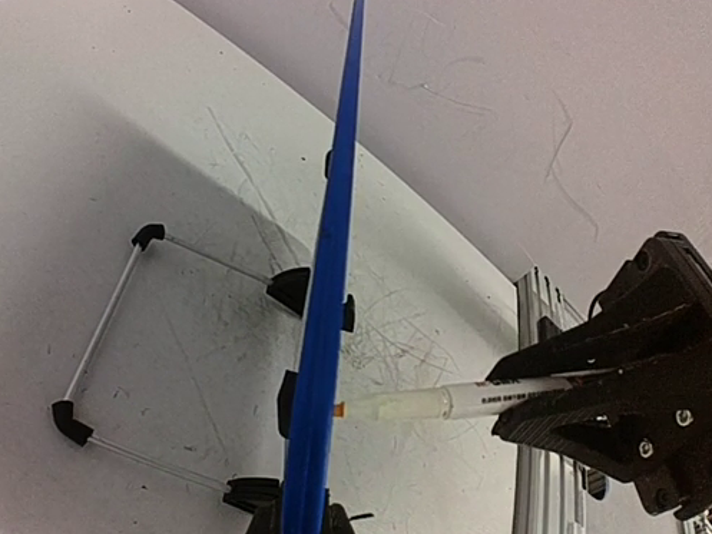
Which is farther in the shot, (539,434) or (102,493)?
(102,493)

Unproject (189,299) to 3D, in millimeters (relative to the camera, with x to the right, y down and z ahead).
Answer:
(-109, 22, 307)

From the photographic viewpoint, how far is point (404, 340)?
1.426 ft

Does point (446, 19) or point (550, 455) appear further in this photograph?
point (446, 19)

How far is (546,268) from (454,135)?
9.56 inches

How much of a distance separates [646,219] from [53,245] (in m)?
0.705

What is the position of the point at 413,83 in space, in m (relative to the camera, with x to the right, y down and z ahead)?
(0.078, -0.239, 0.607)

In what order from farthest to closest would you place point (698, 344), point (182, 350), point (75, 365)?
1. point (182, 350)
2. point (75, 365)
3. point (698, 344)

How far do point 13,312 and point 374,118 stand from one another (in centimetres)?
52.1

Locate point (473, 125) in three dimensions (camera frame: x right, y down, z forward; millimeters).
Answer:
(157, -186, 615)

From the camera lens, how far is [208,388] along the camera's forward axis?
0.277 m

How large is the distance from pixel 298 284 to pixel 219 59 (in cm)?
34.4

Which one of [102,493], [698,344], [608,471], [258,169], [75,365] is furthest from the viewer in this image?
[258,169]

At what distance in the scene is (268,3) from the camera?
23.20 inches

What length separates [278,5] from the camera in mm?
589

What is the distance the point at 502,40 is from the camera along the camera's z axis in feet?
1.816

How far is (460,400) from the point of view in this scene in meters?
0.127

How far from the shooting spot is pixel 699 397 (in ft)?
0.392

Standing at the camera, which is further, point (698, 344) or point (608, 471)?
point (608, 471)

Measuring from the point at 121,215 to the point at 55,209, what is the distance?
4.8 centimetres

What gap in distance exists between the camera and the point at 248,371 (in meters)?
0.303

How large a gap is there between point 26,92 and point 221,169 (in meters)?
0.185

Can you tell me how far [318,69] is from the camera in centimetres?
61.9
